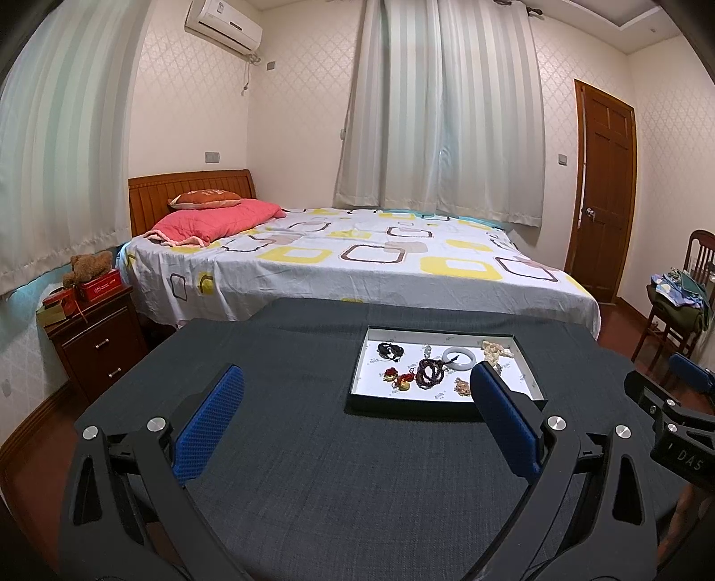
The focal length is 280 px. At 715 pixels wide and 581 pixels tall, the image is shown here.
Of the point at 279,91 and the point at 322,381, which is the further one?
the point at 279,91

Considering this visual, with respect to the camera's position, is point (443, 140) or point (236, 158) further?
point (236, 158)

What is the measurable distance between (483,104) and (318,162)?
1419 mm

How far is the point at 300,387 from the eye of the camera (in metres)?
0.443

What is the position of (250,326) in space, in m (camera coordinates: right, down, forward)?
(-0.254, 0.090, 0.616)

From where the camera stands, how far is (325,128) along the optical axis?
6.490 feet

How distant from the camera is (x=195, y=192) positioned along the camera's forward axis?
1.343m

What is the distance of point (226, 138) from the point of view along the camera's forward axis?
6.054ft

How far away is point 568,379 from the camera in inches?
16.78

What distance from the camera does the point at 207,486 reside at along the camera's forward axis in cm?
24.2

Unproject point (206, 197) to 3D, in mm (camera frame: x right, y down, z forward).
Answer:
(-852, -513, 1323)

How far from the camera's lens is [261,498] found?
0.801 ft

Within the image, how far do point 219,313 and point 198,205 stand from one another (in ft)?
2.501

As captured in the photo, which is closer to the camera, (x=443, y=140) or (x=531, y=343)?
(x=531, y=343)

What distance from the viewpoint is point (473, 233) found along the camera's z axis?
151.8 cm

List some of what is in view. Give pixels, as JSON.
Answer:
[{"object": "tray", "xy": [358, 380]}, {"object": "wooden nightstand", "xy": [96, 340]}]

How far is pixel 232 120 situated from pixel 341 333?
7.221 feet

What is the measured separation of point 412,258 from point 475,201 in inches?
51.22
